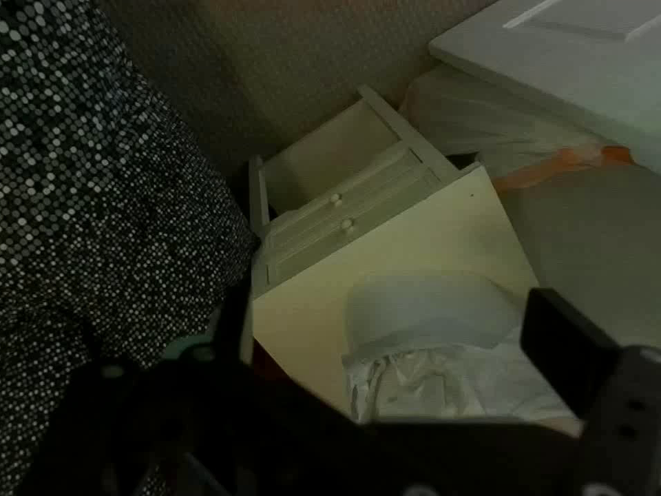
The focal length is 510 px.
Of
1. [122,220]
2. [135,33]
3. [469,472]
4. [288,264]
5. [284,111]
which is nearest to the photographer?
[469,472]

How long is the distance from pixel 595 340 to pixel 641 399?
0.114ft

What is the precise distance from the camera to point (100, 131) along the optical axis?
62.3cm

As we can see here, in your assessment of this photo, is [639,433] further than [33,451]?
No

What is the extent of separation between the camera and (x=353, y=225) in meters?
0.741

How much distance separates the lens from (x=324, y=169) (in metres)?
1.237

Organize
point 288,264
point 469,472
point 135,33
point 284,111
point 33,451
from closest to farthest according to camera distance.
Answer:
point 469,472 → point 33,451 → point 288,264 → point 135,33 → point 284,111

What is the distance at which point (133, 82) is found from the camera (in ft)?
2.302

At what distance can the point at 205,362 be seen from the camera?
4.35 inches

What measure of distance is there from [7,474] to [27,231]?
27.3 cm

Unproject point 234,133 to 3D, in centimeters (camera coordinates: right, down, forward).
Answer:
(-24.4, -29.0, 126.3)

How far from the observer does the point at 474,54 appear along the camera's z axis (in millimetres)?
1039

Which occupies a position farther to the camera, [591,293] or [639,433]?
[591,293]

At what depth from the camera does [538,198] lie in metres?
0.871

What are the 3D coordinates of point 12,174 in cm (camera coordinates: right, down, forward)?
(-36.7, -8.5, 55.8)

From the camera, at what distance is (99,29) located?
0.662 m

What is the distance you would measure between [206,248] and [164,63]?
65.3 centimetres

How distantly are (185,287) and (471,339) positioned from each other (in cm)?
37.8

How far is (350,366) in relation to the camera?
563mm

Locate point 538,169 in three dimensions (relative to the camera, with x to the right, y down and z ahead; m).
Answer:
(0.320, -0.122, 0.810)

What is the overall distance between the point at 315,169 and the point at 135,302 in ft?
2.248

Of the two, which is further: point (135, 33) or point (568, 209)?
point (135, 33)

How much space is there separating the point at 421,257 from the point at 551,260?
19.5cm
